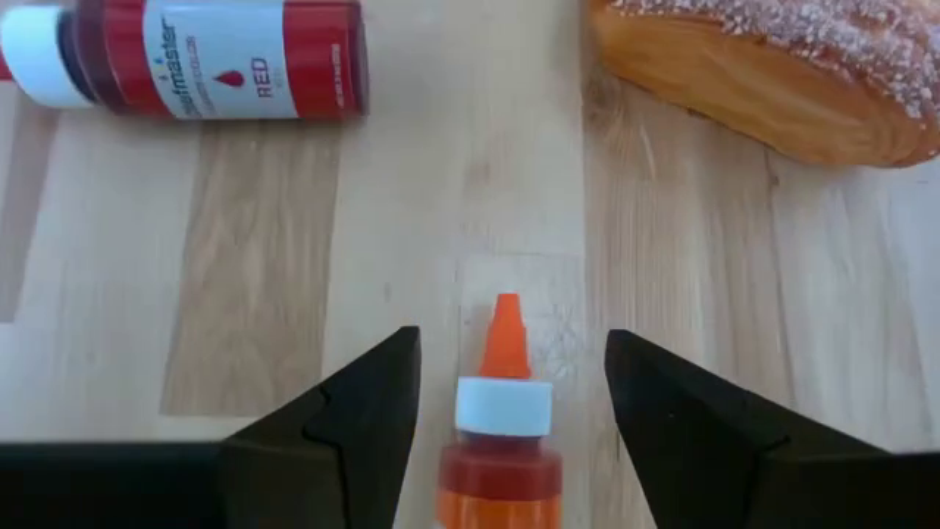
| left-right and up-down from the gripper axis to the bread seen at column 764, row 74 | Right 83 millimetres; up 60 millimetres. |
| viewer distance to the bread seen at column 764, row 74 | 150 millimetres. |
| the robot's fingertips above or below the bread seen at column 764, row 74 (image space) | Below. |
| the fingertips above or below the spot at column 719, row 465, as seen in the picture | Above. |
